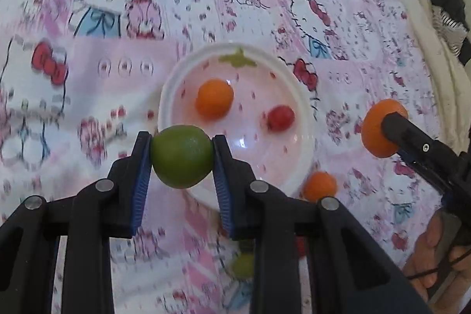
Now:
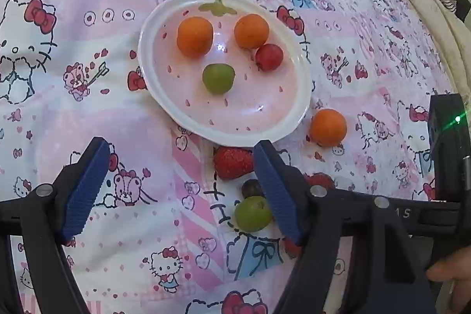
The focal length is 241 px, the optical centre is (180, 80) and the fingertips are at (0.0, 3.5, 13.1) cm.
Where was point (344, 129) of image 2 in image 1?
[334, 189]
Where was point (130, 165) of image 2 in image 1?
[148, 227]
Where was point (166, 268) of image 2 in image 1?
[175, 307]
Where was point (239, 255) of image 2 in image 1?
[231, 295]
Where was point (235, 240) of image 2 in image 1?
[230, 284]
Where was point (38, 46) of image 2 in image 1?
[50, 101]
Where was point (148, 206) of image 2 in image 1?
[161, 260]
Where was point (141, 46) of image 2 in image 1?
[162, 113]
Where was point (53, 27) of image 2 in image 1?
[65, 79]
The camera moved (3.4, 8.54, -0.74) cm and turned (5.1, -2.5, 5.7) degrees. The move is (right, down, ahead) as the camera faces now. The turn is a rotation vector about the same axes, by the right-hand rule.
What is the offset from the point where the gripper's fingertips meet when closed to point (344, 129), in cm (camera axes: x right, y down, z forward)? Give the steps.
Same point in image 1: (334, 189)
Lens distortion: too large to triangulate
Depth by eye ≈ 21.0 cm
Right of the camera ≈ 17.6 cm
Down from the camera ≈ 5.3 cm
Offset = (right, down, depth) - fingertips = (17.6, 5.3, 21.0) - (0.0, 3.5, 13.1) = (17.6, 1.8, 7.9) cm
Would the fingertips close on that exact spot? no
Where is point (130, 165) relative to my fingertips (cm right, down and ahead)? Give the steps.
Same point in image 1: (148, 227)
Lens distortion: too large to triangulate
Depth by eye ≈ 18.8 cm
Right of the camera ≈ -4.1 cm
Down from the camera ≈ 7.1 cm
Offset = (right, down, depth) - fingertips = (-4.1, 7.1, 18.8) - (0.0, 3.5, 13.1) = (-4.1, 3.6, 5.7) cm
Would the fingertips close on that exact spot? no
